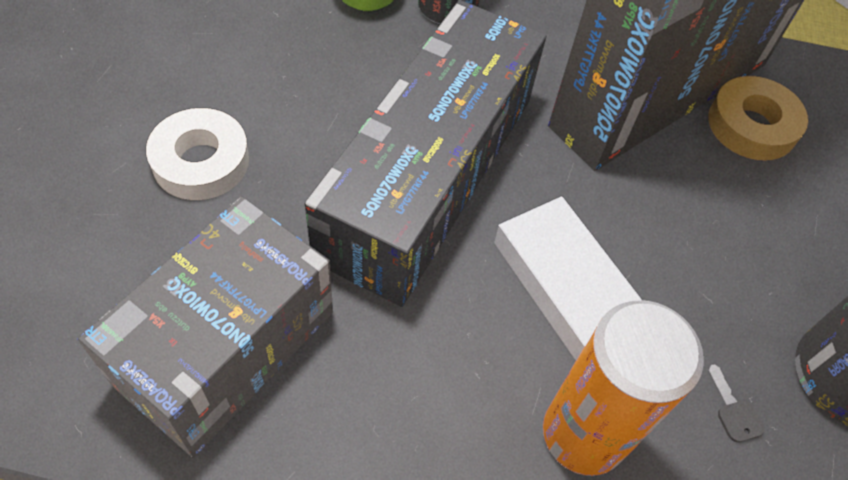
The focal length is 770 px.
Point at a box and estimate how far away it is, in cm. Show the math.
Position in the image: (563, 270)
Endpoints: (532, 296), (599, 246)
Size in pixels = √((599 − 532)² + (296 − 246)²) = 84 px
Actual size ≈ 5.8 cm
Distance from the camera = focal length × actual size / size in pixels = 770 × 5.8 / 84 = 53.2 cm
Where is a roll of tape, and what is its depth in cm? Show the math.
Position in the image: (753, 133)
Endpoints: (717, 95), (797, 141)
Size in pixels = √((797 − 717)² + (141 − 95)²) = 92 px
Actual size ≈ 7.0 cm
Distance from the camera = focal length × actual size / size in pixels = 770 × 7.0 / 92 = 58.6 cm
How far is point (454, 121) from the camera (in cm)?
51.5
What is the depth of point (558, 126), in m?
0.60
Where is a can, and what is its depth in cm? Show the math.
Position in the image: (622, 386)
Endpoints: (581, 352), (656, 424)
Size in pixels = √((656 − 581)² + (424 − 352)²) = 104 px
Actual size ≈ 5.1 cm
Distance from the camera = focal length × actual size / size in pixels = 770 × 5.1 / 104 = 37.8 cm
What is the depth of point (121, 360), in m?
0.41
